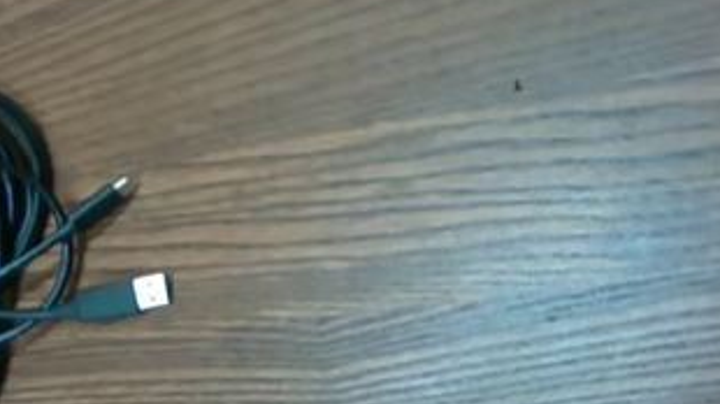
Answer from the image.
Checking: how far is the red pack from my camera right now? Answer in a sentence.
I don't see the red pack anywhere in the frame.
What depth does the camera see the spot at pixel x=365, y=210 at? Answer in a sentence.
The distance between the camera and the spot at pixel x=365, y=210 comes out to 29.0 cm.
